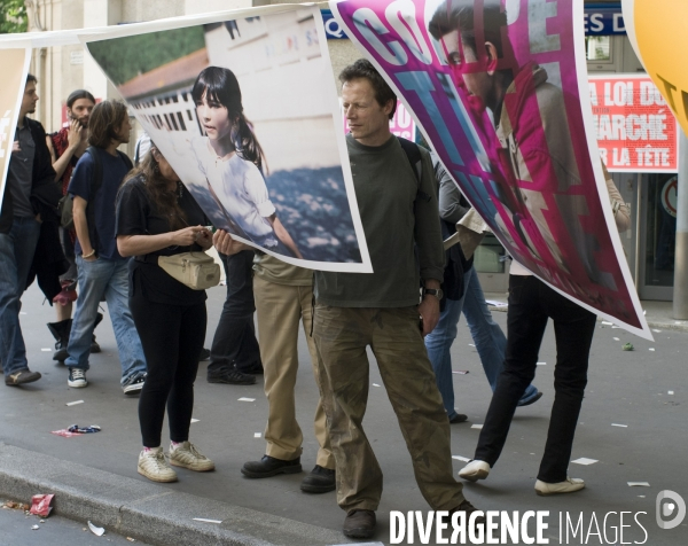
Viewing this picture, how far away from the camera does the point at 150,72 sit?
12.7 feet

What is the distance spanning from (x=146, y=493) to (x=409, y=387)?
4.88 feet

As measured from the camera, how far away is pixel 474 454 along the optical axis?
5.30 m

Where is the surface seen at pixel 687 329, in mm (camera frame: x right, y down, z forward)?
(3289, 544, 9602)

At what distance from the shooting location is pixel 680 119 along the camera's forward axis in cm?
258

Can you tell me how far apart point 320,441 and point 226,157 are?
5.66ft

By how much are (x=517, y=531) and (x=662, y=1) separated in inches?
96.1

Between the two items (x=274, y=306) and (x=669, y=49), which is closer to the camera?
(x=669, y=49)

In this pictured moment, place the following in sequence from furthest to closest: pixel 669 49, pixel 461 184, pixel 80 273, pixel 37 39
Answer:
pixel 80 273
pixel 37 39
pixel 461 184
pixel 669 49

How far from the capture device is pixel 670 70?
2.56m

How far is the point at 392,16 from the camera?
3295 mm

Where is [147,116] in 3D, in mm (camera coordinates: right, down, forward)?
(-798, -635, 4066)

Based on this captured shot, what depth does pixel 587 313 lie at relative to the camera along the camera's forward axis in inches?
177

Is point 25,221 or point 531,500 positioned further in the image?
point 25,221

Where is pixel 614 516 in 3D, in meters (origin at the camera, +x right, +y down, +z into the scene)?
(1.19, 1.08, 4.43)

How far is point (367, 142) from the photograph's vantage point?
4.14m

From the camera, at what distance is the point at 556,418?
182 inches

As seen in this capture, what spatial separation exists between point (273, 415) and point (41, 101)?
622 inches

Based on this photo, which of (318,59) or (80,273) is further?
(80,273)

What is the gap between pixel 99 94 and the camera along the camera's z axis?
50.9ft

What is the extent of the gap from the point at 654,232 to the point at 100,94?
8.62 metres

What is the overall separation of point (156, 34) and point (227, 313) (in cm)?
368

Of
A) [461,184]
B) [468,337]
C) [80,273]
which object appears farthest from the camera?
[468,337]
